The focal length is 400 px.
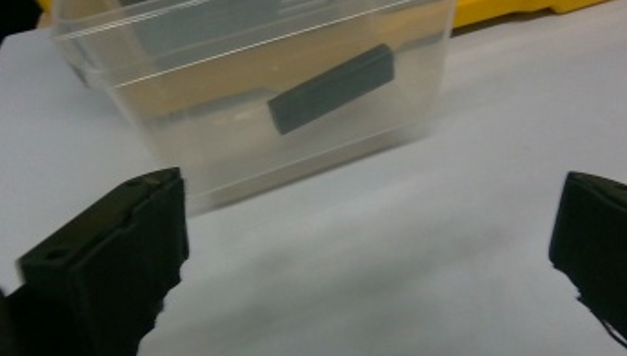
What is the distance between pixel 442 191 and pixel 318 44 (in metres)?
0.087

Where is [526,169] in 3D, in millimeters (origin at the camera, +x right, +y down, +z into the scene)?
(97, -4, 175)

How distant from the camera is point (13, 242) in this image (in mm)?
184

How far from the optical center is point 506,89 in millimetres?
207

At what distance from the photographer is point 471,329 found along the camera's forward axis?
137mm

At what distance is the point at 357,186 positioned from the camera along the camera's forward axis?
7.09 inches

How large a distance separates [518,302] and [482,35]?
0.555ft

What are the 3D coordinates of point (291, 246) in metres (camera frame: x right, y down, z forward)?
(-0.009, 0.028, 0.165)

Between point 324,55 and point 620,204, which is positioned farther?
point 324,55

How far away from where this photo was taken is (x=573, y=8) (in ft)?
0.797

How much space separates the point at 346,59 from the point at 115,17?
2.81 inches

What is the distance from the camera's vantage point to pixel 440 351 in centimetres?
13.4

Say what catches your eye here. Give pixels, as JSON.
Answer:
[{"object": "clear drawer", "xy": [257, 71]}]

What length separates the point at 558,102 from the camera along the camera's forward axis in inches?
7.79

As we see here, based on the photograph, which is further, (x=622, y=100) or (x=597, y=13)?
(x=597, y=13)

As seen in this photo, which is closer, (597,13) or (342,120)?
(342,120)

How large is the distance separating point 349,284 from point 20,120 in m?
0.219

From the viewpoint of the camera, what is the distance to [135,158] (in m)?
0.209
